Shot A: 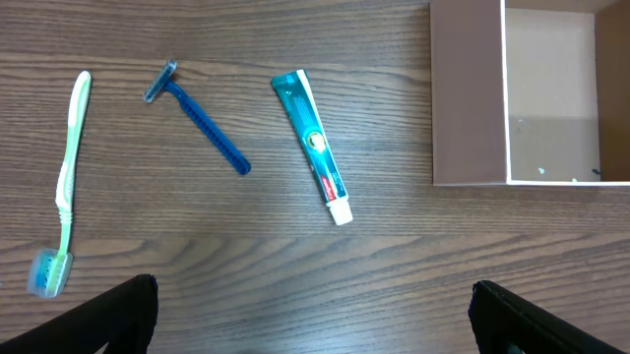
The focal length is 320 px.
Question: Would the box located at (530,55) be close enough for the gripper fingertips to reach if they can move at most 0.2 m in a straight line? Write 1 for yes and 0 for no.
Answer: 0

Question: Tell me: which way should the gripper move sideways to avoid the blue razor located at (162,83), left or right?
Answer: right

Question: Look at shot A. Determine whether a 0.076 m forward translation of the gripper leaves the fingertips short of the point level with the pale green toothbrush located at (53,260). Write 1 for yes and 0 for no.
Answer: 1

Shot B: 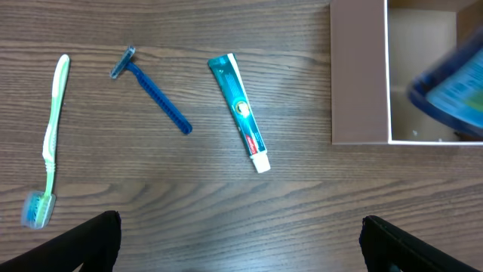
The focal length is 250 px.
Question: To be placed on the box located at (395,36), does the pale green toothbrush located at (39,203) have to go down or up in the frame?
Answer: up

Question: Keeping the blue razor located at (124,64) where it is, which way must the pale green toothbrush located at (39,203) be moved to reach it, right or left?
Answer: right

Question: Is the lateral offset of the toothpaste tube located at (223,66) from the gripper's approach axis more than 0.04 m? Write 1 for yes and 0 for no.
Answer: 0

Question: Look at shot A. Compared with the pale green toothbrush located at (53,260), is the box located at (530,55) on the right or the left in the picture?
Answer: right

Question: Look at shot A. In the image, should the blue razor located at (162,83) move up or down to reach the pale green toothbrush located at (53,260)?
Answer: down

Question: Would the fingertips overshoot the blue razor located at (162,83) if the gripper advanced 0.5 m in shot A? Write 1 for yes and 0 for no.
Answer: 1

